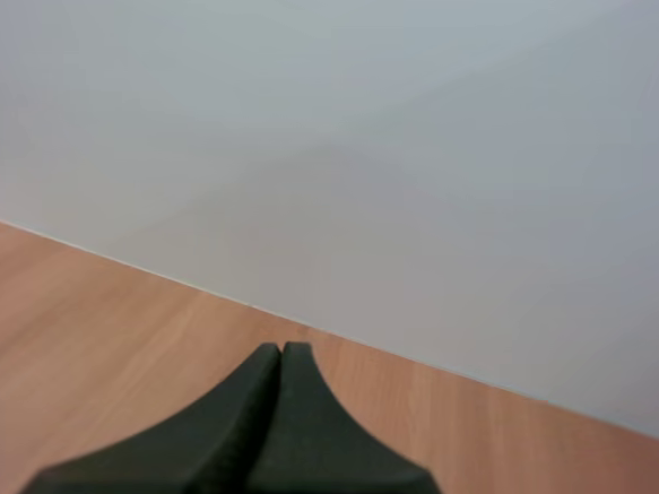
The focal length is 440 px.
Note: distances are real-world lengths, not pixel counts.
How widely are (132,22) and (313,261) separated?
21.4 cm

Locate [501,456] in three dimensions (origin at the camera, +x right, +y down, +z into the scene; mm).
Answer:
(141, 172, 358)

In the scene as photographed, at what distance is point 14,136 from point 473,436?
0.445 metres

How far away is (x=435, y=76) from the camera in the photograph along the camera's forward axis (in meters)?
0.272

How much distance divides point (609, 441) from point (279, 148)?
403mm

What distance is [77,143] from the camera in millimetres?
339

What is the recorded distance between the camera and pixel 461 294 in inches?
14.30

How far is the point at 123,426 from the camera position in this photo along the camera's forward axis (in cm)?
28.5

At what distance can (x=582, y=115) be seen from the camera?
0.892 feet

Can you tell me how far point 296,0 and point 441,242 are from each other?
0.196 meters

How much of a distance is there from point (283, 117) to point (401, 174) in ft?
0.303

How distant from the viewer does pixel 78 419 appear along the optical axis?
0.280 metres

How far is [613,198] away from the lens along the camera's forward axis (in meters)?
0.298

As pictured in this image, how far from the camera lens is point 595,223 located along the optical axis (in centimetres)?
31.0

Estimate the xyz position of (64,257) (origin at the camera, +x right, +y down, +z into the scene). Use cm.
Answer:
(-22.4, 0.9, 37.1)

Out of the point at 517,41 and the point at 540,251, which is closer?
the point at 517,41

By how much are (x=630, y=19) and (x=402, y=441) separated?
31.7 centimetres

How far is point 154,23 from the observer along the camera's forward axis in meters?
0.282

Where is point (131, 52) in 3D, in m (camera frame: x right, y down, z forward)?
(-0.134, -0.132, 0.295)

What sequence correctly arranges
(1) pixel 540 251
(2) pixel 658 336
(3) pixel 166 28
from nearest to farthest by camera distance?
1. (3) pixel 166 28
2. (1) pixel 540 251
3. (2) pixel 658 336

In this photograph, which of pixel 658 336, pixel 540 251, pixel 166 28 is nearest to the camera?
pixel 166 28

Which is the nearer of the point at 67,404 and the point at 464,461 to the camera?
the point at 67,404

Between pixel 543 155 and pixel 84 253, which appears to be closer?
pixel 543 155
